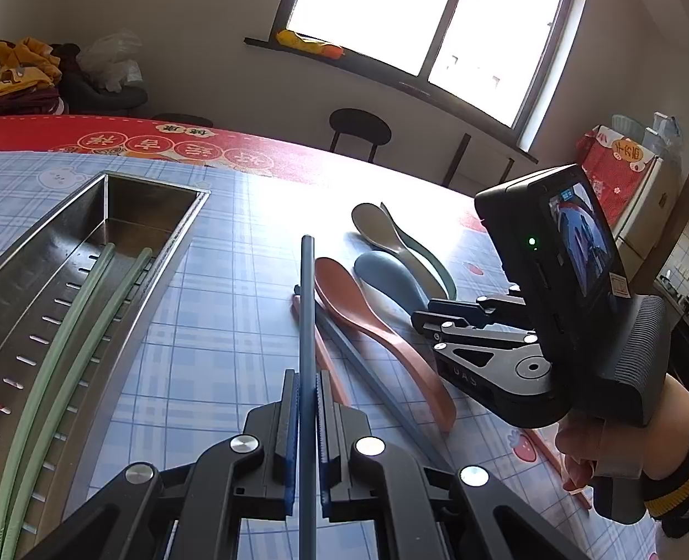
Looking at the spot at pixel <171, 293> and the spot at pixel <205, 257>, the one further back is the spot at pixel <205, 257>.
The distance of the spot at pixel <205, 257> from the spot at pixel <113, 120> is about 42.3 centimetres.
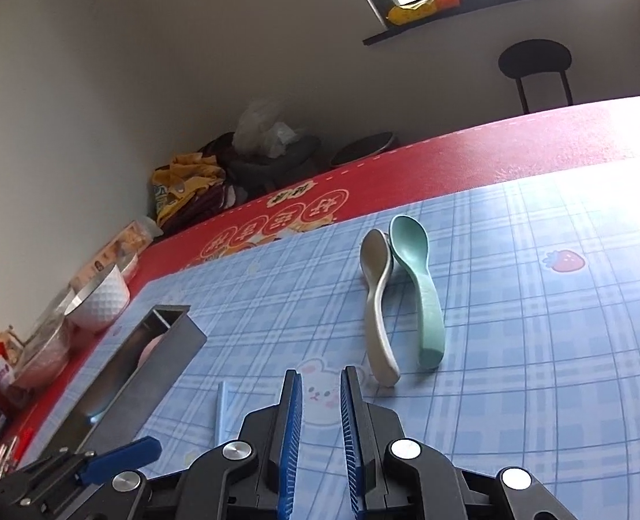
Looking at the spot at pixel <359, 89> and the spot at pixel <469, 148>, the one further back is the spot at pixel <359, 89>.
The distance of the spot at pixel <535, 336> from the spot at pixel <332, 19> is about 122.5 centimetres.
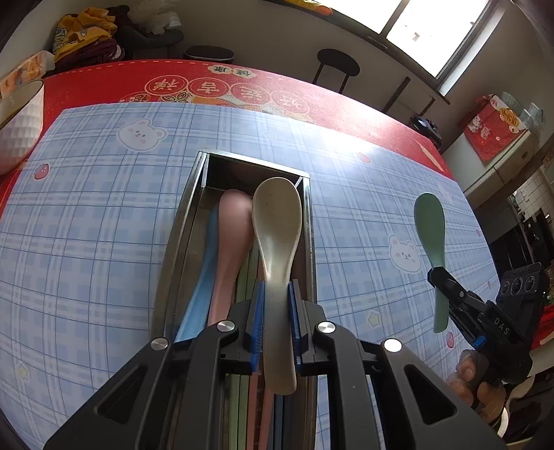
Looking at the spot at pixel <293, 298> and the spot at pixel <323, 297>, the one further back is the spot at pixel <323, 297>.
The distance of the spot at pixel <293, 298> from the spot at pixel <152, 86> is about 36.5 centimetres.
